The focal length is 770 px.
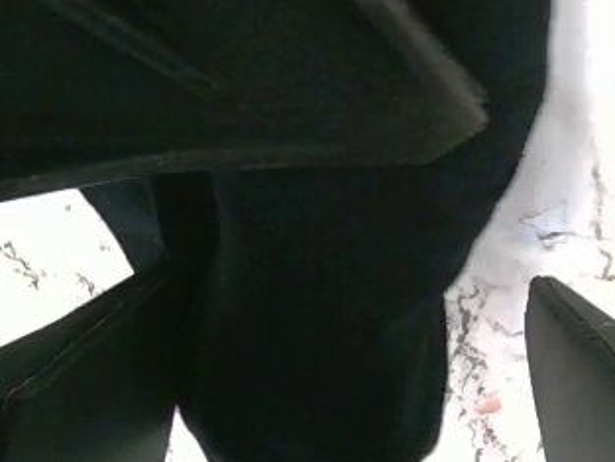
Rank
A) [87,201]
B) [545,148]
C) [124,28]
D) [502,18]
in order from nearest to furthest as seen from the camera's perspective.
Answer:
[124,28] < [502,18] < [545,148] < [87,201]

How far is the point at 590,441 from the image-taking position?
9.9cm

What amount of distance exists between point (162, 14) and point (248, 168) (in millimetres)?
26

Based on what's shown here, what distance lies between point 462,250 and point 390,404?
2.6cm

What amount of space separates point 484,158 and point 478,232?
13mm

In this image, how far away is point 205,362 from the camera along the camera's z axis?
12.4cm

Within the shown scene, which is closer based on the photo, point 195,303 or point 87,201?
point 195,303

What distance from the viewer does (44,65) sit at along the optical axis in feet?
0.278

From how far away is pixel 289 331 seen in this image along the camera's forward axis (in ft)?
0.380

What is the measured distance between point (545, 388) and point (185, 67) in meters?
0.080

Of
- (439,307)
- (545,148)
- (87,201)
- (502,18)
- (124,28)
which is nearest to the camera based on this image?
(124,28)

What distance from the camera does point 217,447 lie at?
123mm

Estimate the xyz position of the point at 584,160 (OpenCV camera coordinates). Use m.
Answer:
(0.055, -0.014, 0.148)

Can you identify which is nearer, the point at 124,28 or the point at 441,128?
the point at 124,28

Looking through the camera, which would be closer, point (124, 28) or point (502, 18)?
point (124, 28)

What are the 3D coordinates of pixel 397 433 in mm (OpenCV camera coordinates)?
(14, 31, 119)

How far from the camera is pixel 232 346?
120mm

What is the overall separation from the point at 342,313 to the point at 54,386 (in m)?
0.042

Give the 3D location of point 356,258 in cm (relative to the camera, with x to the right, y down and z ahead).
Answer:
(0.7, 0.4, 11.1)

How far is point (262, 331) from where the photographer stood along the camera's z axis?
11.7 centimetres

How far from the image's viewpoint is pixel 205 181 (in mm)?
141

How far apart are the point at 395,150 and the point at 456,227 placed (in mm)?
17

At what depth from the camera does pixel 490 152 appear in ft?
0.372
